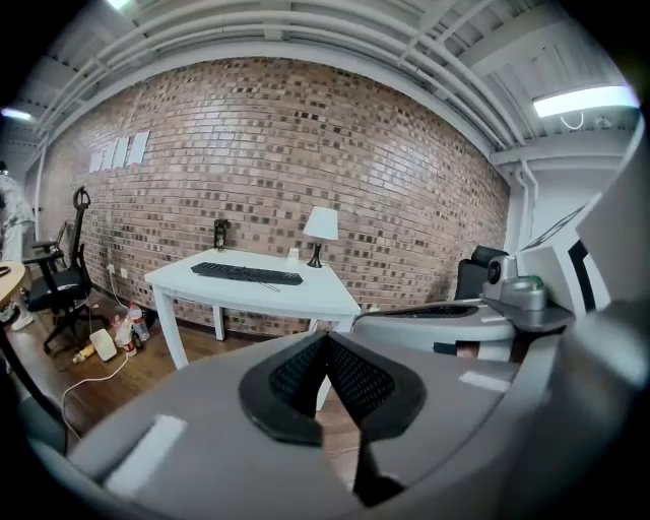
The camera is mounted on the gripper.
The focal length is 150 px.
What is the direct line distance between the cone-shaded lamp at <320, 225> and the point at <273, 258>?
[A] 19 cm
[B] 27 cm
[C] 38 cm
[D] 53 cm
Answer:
[C]
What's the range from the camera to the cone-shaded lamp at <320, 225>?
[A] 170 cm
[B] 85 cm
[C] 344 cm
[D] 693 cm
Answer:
[B]
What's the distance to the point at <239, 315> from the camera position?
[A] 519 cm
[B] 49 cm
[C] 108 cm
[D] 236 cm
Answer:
[C]
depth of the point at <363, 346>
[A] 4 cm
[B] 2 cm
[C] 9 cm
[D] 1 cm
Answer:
[C]
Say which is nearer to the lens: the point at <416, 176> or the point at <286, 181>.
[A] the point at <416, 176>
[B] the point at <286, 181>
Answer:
[B]
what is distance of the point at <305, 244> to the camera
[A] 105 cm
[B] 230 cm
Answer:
[A]
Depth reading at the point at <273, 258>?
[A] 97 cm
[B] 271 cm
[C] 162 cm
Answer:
[A]
